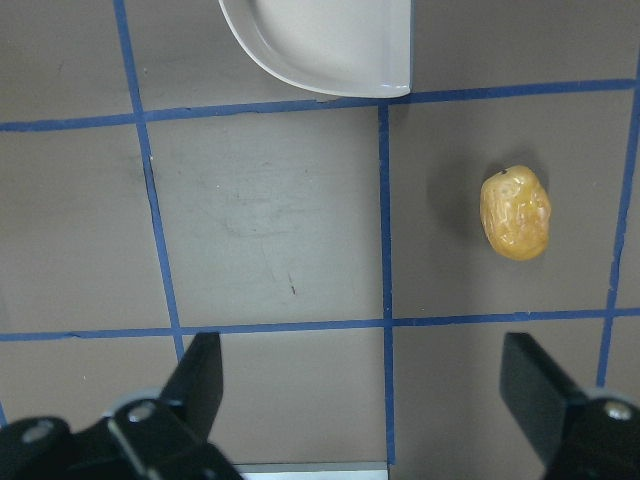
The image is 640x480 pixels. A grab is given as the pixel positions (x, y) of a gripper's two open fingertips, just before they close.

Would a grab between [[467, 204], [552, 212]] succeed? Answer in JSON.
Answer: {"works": true}

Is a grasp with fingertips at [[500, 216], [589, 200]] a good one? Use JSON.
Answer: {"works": false, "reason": "finger_hits_object"}

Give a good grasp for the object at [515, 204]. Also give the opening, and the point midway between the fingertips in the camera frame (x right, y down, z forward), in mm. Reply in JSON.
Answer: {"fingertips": [[468, 214], [552, 210]], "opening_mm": 81, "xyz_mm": [179, -26, 447]}

